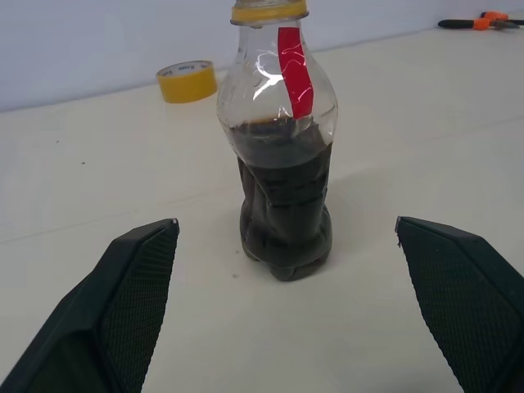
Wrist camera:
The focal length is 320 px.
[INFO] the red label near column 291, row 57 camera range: 0.13 metres
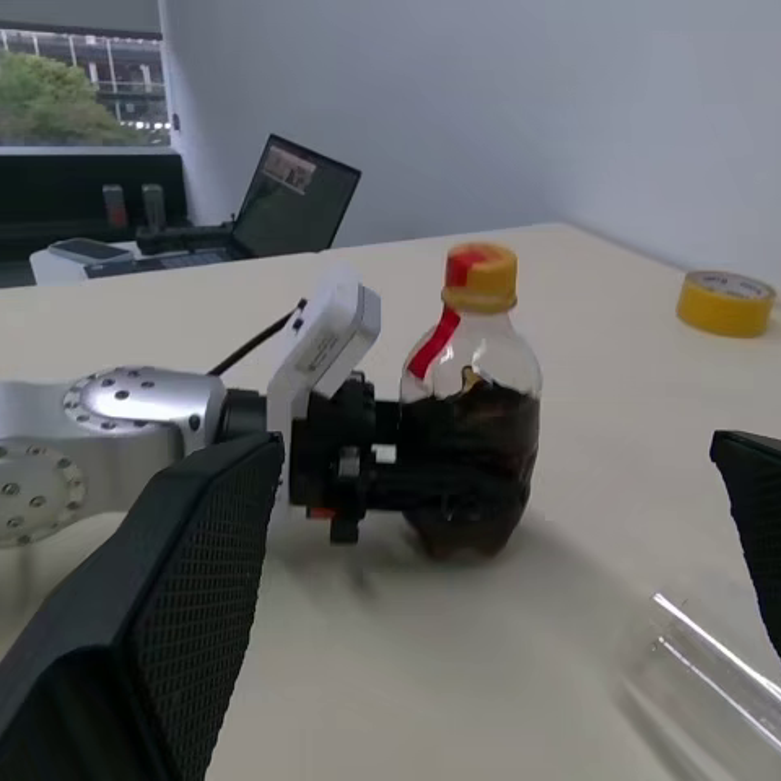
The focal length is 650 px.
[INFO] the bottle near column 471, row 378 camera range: 0.27 metres
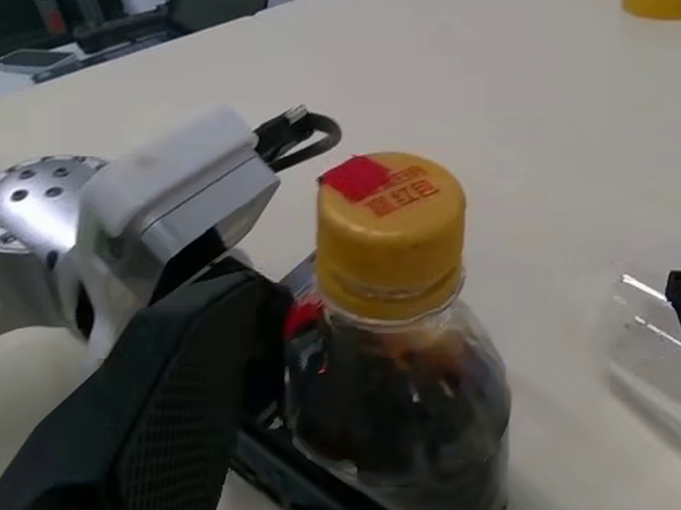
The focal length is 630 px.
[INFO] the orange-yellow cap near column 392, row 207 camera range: 0.11 metres
